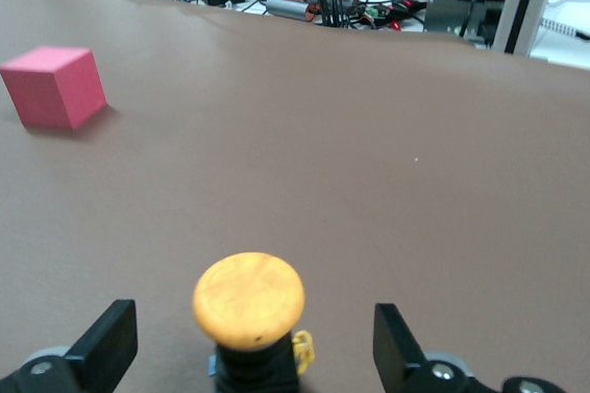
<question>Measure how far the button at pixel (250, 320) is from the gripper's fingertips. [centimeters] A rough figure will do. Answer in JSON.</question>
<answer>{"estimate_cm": 4}</answer>
